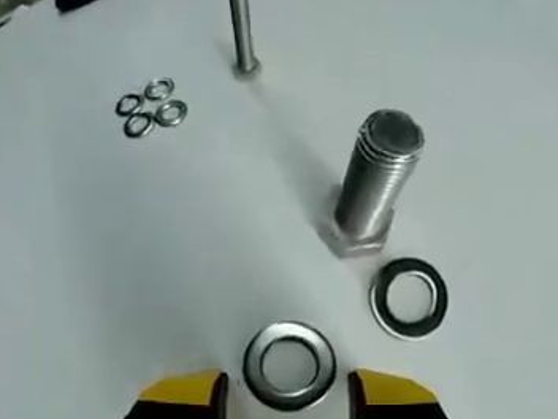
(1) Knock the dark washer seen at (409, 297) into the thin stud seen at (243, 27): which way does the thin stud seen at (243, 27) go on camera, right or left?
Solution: left
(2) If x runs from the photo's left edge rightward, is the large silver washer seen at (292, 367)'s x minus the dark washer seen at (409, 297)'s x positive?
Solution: no
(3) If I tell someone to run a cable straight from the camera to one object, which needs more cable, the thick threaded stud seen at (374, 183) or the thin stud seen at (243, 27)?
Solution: the thin stud
